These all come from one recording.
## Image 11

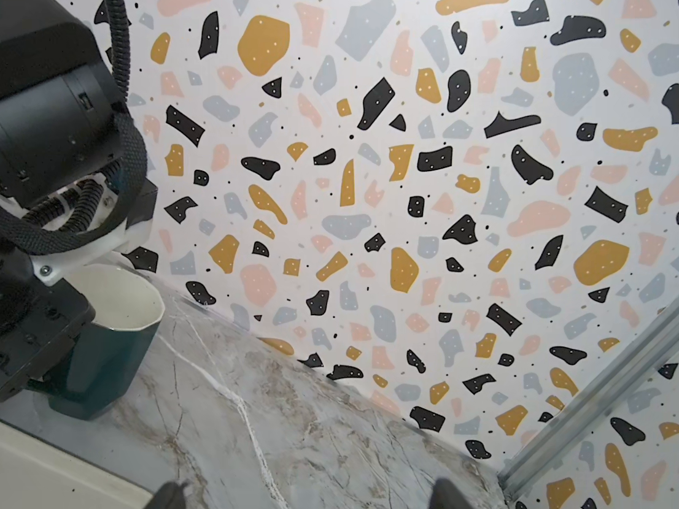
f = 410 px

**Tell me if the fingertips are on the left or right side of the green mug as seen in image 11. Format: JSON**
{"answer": "right"}

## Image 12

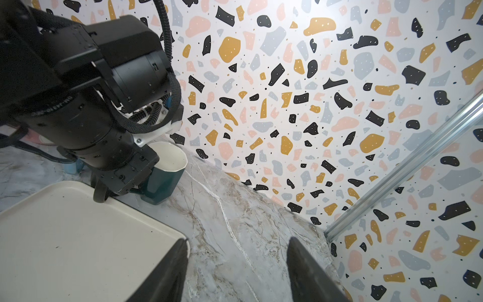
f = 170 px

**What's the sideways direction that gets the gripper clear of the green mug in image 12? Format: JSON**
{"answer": "right"}

